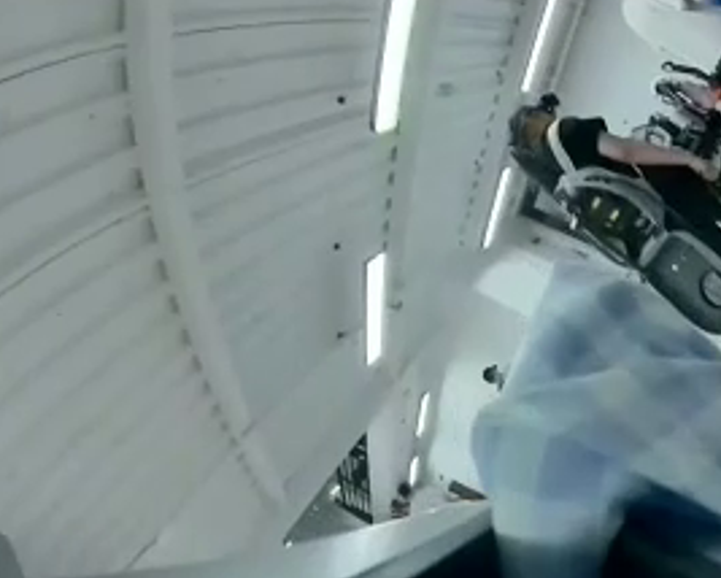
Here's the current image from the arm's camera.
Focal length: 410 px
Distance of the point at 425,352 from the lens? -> 5.20 m
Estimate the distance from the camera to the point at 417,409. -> 5.23 m
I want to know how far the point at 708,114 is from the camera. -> 2.91 m
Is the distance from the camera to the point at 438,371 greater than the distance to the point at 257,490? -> yes
